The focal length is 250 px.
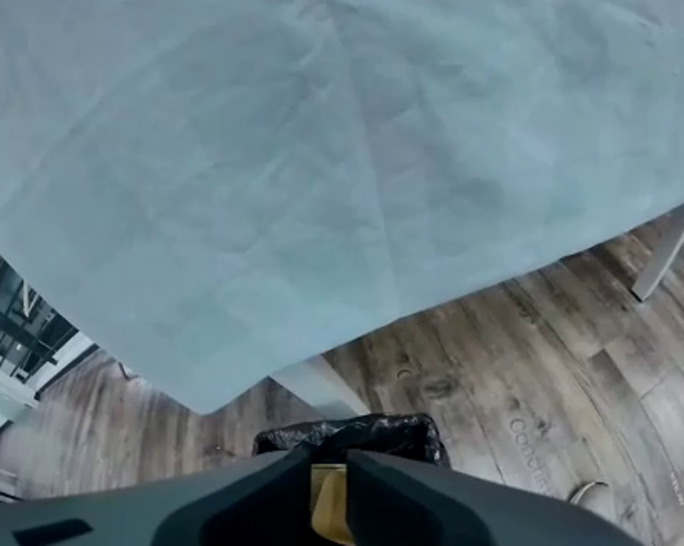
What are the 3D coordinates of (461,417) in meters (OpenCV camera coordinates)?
(0.286, 0.325, 0.496)

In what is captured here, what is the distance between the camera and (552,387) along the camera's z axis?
18.29 inches

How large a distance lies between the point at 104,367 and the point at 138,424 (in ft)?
2.517

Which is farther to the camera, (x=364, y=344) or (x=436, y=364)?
(x=364, y=344)

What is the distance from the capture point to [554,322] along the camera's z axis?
57.3 cm

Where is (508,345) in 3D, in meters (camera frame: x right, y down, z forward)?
(0.439, 0.173, 0.579)

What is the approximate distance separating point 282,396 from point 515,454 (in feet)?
2.047

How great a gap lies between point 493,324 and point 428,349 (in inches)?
7.83

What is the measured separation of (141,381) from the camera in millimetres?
927

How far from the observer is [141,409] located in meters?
0.802

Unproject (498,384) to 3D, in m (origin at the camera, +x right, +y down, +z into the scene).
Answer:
(0.386, 0.253, 0.520)

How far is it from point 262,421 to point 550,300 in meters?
0.913

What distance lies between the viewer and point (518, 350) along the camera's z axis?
55.9cm

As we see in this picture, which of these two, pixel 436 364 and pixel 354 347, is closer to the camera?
pixel 436 364

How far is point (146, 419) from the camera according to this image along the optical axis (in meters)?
0.754

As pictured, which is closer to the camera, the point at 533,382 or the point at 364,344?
the point at 533,382

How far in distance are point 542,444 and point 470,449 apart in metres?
0.166

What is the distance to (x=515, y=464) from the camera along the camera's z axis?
1.253 ft

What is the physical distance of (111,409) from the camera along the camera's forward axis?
2.841ft

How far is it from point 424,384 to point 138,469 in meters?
1.077

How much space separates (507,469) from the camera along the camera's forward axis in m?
0.380
